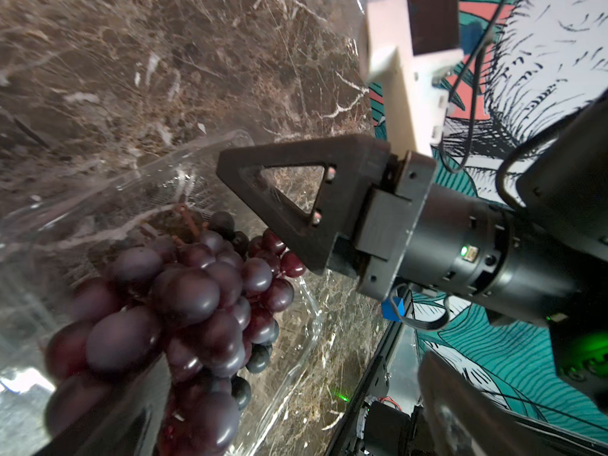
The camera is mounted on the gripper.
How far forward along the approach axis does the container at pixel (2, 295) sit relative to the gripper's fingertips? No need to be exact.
3 cm
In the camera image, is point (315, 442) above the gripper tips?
No
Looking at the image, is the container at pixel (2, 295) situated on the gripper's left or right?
Left
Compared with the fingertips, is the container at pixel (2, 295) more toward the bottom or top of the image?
Top
